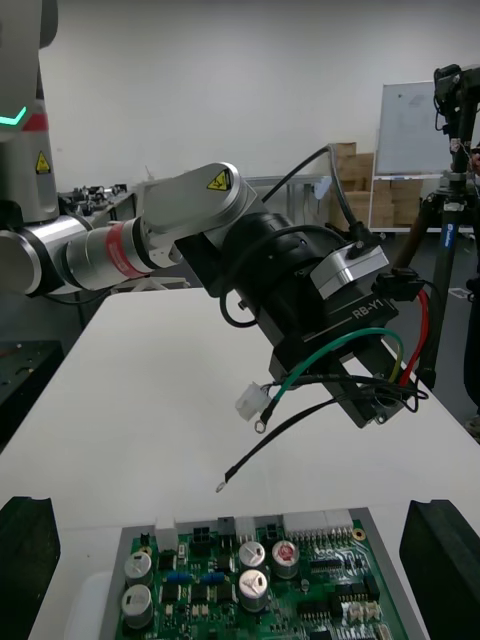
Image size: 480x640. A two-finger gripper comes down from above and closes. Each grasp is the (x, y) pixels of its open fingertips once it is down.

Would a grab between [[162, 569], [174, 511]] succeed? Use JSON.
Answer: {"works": true}

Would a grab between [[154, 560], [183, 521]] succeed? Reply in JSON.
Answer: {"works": true}

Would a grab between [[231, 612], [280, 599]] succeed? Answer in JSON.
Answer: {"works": true}

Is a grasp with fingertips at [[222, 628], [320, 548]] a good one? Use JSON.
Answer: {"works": true}

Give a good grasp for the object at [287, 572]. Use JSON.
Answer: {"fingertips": [[221, 577], [316, 579]]}

